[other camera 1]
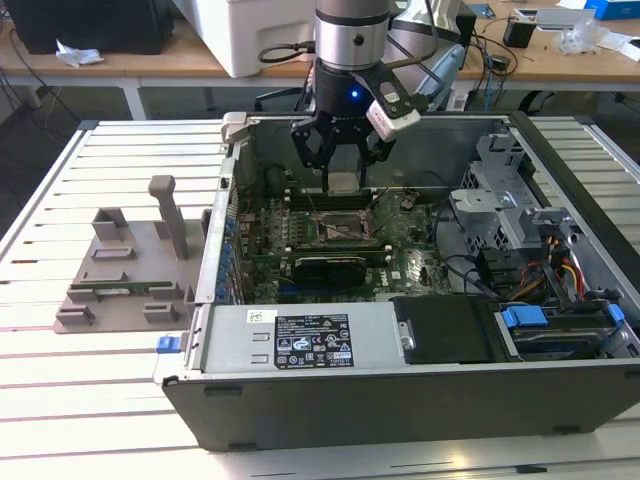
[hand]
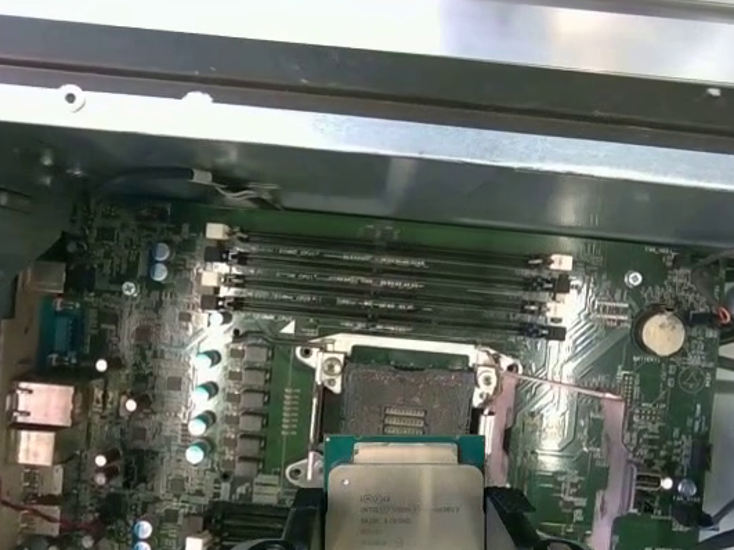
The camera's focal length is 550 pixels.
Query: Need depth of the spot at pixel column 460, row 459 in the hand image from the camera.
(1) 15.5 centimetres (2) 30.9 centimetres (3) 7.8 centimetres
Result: (1)
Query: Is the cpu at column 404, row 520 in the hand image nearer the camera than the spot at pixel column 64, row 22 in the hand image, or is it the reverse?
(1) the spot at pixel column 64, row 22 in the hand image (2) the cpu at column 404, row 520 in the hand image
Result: (1)
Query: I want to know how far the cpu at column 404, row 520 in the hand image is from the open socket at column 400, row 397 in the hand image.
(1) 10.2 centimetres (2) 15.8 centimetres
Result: (1)
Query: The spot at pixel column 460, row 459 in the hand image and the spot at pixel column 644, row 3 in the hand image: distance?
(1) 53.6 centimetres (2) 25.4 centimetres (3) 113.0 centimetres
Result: (2)
